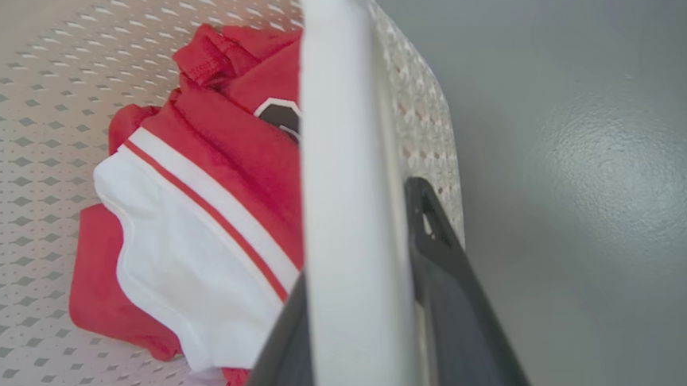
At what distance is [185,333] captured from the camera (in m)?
0.20

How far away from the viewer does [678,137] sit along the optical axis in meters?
0.16

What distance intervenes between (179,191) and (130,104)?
0.10 meters

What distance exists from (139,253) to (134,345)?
80 mm

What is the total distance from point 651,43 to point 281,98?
17.6cm

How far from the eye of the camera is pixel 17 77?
0.682 feet

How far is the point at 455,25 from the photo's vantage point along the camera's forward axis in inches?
8.14

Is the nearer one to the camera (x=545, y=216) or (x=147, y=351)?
(x=545, y=216)

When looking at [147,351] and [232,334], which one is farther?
[147,351]

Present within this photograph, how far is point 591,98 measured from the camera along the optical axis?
17.9cm

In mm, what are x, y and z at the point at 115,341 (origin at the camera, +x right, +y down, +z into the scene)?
(-134, 87, 243)

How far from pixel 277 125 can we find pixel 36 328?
19.0 cm

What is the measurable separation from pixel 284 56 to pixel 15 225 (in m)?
0.19

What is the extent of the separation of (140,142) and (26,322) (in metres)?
0.14

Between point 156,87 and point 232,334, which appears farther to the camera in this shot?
point 156,87

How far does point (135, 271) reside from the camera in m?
0.20

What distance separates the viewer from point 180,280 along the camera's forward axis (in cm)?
18.2

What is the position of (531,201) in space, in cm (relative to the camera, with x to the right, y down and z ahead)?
(9.9, 0.5, 19.7)

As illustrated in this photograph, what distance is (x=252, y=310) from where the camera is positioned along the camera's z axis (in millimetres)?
165

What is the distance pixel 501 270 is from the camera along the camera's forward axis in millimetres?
207

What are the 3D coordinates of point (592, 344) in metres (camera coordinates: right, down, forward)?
(0.125, 0.076, 0.191)
